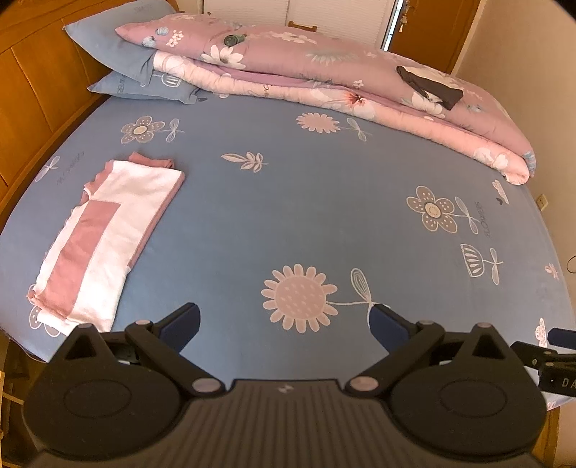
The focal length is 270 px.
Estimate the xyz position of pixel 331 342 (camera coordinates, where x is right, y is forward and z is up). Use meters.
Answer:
(0.086, 0.468, -0.191)

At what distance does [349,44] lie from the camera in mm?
890

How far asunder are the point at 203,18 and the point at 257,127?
66.3 centimetres

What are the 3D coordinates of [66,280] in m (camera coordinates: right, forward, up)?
(-0.488, 0.439, -0.092)

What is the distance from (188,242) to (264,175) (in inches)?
10.35

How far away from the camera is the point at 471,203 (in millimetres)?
729

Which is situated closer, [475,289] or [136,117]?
[475,289]

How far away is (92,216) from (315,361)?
601 millimetres

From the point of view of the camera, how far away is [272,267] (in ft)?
1.760

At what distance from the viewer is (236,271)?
522mm

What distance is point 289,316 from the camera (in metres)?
0.487

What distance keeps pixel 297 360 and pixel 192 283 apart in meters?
0.249

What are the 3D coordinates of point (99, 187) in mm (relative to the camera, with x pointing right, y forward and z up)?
(-498, 577, 140)

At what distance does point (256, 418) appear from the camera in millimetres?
47

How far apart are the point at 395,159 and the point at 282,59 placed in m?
0.511

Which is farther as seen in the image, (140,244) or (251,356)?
(140,244)

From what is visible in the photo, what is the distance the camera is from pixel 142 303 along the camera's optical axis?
0.460 metres

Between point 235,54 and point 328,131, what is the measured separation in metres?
0.429

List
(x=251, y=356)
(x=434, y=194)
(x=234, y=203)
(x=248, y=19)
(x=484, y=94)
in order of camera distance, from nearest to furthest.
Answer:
(x=251, y=356), (x=234, y=203), (x=434, y=194), (x=484, y=94), (x=248, y=19)

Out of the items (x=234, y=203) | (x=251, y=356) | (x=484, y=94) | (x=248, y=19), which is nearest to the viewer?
(x=251, y=356)

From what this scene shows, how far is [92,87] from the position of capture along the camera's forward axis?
70.9 centimetres

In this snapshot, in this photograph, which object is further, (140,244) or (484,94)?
(484,94)

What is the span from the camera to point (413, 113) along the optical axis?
0.825m
